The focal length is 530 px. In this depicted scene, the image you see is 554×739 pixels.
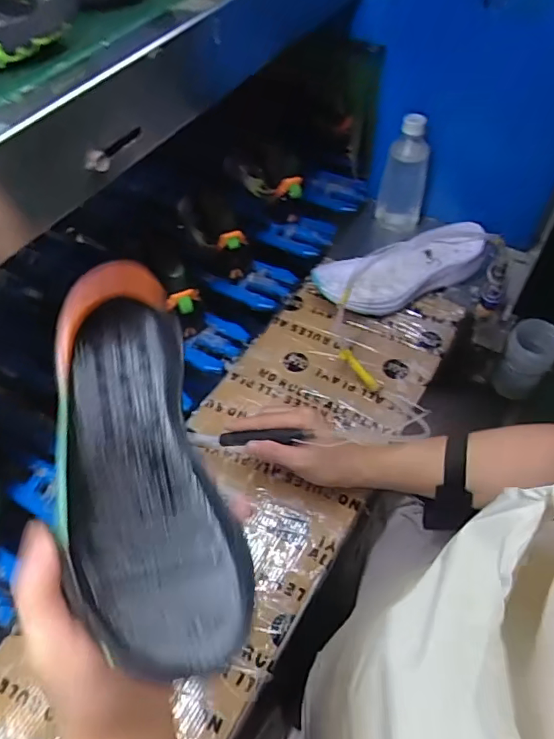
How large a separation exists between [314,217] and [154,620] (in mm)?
842

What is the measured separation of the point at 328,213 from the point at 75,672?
899mm

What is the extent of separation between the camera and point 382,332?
0.755 m

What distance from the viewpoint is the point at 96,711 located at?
26.1 cm

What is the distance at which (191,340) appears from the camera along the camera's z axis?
2.589 feet

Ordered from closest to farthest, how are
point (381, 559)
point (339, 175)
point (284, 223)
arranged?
point (381, 559)
point (284, 223)
point (339, 175)

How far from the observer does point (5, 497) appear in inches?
25.41

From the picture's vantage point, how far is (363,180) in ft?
3.497

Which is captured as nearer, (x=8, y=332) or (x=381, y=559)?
(x=381, y=559)

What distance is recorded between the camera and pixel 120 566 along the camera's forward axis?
0.963 feet

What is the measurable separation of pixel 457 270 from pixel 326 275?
0.648 feet

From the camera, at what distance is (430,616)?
325 mm

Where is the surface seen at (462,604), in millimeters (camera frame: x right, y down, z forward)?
(110, 140, 313)

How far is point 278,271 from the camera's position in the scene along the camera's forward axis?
2.949 ft

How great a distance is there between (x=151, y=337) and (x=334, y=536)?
332mm

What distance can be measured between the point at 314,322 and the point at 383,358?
114 mm

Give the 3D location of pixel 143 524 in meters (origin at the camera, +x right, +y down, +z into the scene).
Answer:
(-0.079, 0.092, 0.311)

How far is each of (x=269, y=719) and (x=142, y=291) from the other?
0.517 metres

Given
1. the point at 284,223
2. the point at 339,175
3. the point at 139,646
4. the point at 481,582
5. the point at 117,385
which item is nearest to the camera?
the point at 139,646

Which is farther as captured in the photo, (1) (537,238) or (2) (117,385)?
(1) (537,238)

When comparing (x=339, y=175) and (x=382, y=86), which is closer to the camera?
(x=382, y=86)

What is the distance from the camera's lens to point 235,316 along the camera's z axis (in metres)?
0.854

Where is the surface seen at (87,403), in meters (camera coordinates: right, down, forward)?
(-0.120, 0.021, 0.333)
